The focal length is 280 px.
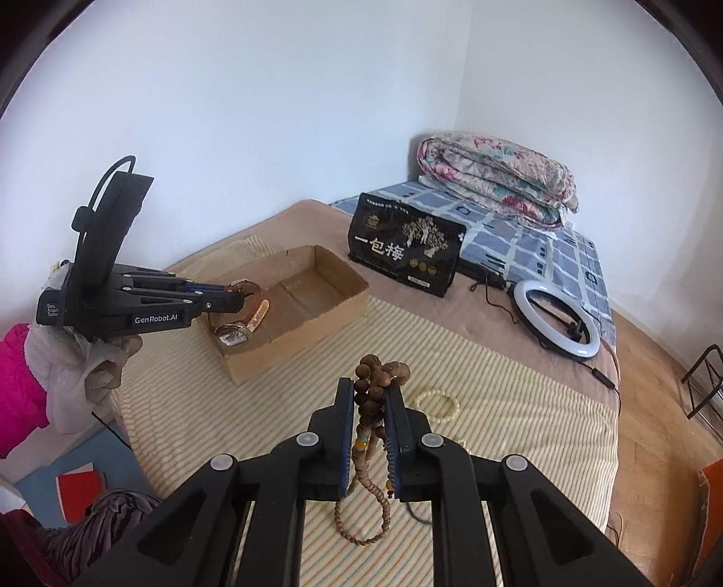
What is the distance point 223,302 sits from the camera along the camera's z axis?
0.216 metres

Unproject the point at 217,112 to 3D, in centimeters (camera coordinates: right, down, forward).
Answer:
(-32.5, -44.9, 43.6)

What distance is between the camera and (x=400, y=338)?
1.479 ft

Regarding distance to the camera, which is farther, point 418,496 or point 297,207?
point 297,207

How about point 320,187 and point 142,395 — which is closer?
point 142,395

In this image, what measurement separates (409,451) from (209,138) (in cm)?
68.6

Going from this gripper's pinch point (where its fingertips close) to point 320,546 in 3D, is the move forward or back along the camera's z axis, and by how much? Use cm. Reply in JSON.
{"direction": "forward", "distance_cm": 8.8}

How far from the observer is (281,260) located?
1.632 ft

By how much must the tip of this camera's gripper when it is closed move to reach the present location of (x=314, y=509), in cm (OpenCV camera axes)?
(-5.5, 18.0, 12.1)

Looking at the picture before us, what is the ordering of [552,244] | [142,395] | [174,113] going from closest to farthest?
1. [142,395]
2. [174,113]
3. [552,244]

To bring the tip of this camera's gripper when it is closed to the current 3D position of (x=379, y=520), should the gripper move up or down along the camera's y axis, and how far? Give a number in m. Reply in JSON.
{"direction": "down", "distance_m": 0.193}

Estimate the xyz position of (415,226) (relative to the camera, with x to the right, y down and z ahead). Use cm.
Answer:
(10.3, -17.0, 51.9)

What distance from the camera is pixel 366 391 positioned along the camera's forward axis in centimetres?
11.7

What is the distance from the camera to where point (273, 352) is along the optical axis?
36.0 centimetres

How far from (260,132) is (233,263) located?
1.143ft

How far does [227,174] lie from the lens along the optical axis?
22.06 inches

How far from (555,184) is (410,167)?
0.691 meters

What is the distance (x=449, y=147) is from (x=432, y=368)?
1.038 metres

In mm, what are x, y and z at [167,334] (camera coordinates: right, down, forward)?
(-342, 37, 399)

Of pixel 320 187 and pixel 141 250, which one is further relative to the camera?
pixel 320 187

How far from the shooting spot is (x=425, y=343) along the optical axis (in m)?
0.447

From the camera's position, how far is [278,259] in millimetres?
493

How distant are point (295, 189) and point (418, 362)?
638 millimetres

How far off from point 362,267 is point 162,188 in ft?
1.609

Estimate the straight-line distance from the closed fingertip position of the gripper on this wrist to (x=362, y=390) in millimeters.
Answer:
11

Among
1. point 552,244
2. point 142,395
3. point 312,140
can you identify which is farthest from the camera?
point 552,244

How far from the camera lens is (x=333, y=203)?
91.7 cm
